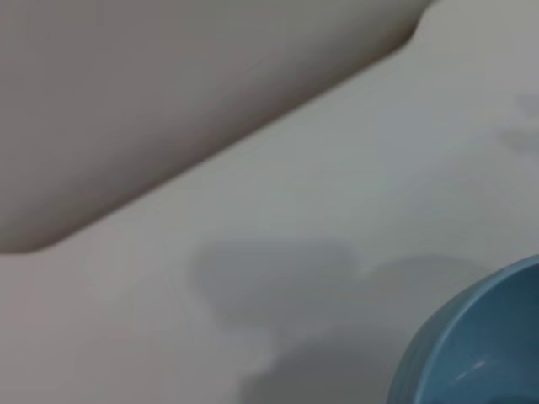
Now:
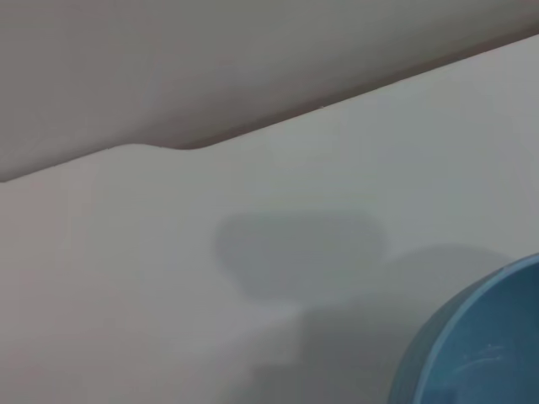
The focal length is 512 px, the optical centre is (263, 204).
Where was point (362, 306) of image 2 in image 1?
[221, 390]
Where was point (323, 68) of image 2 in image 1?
[166, 148]
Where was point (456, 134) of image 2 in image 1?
[296, 193]
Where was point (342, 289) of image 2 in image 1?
[200, 375]
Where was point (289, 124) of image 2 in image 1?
[136, 212]
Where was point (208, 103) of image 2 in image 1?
[53, 204]
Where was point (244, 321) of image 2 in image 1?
out of view
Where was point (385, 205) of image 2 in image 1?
[235, 278]
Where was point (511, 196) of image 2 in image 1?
[351, 247]
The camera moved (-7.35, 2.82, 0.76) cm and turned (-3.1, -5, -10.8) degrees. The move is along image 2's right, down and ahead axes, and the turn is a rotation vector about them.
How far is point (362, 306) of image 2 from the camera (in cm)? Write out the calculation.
In image 1: (221, 390)
Lens distortion: small
Without the rotation = (221, 390) rotated by (3.1, 5, 10.8) degrees = (235, 352)
Shift in x = 235 − 362 = -127 px
Pixels from centre = 235 − 263 = -28 px
Depth = (focal length × move right − pixels from centre × move ahead) ÷ shift = (512 × (-7.35) − (-28) × 0.76) ÷ (-127) = (-3763.2 − (-21.28)) ÷ (-127) = -3741.92 ÷ (-127) = 29.5 cm
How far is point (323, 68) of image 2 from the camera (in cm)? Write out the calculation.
In image 1: (166, 148)
Lens distortion: small
Without the rotation = (166, 148) rotated by (3.1, 5, 10.8) degrees = (225, 108)
Shift in x = 225 − 323 = -98 px
Pixels from centre = 225 − 263 = -38 px
Depth = (focal length × move right − pixels from centre × move ahead) ÷ shift = (512 × (-7.35) − (-38) × 0.76) ÷ (-98) = (-3763.2 − (-28.88)) ÷ (-98) = -3734.32 ÷ (-98) = 38.1 cm
